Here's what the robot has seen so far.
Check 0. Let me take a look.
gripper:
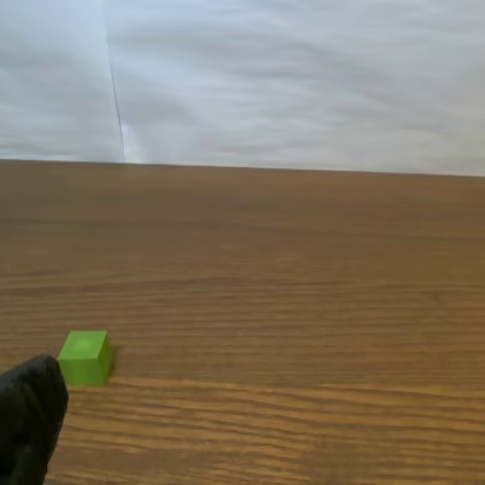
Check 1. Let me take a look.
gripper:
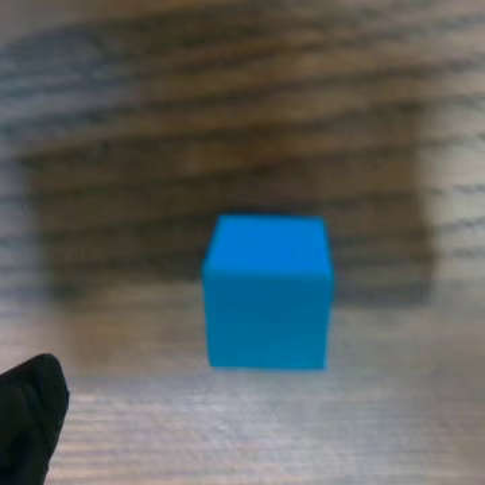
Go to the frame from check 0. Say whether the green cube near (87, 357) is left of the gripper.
Yes.

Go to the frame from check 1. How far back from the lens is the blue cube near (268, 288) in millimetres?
88 millimeters.

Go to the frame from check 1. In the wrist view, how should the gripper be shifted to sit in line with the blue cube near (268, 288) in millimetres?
Left by 2 millimeters / up by 25 millimeters.

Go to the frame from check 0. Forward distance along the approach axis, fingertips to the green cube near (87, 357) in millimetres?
150 millimeters.

